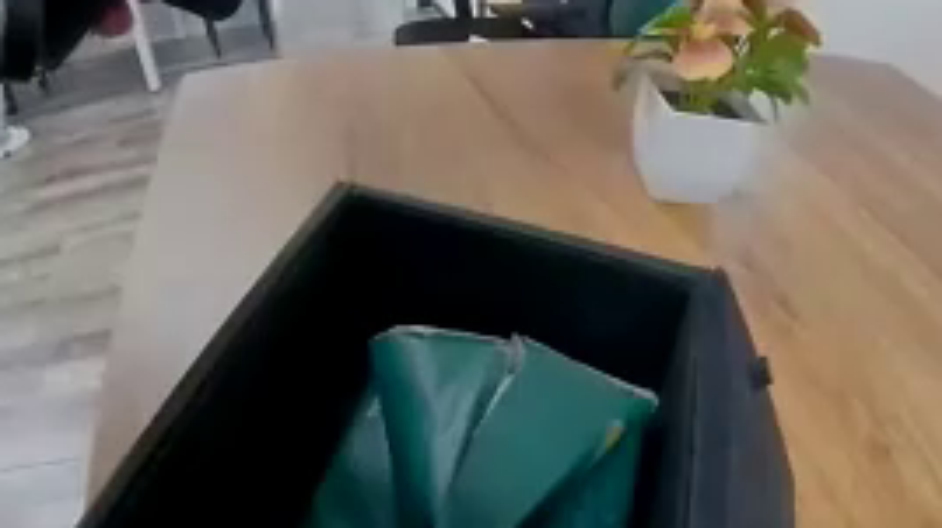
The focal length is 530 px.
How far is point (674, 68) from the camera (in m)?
0.28
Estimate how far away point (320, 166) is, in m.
0.35
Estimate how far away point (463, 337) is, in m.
0.15
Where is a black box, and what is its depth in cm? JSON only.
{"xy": [737, 466], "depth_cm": 10.7}
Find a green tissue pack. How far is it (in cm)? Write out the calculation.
Position in the image: (495, 431)
Endpoints: (334, 458), (623, 527)
Apparent span = √((623 - 334)² + (527 - 458)²) = 297 px
True span ≈ 8.0 cm
Depth = focal length · true span / apparent span = 530 · 8.0 / 297 = 14.3 cm
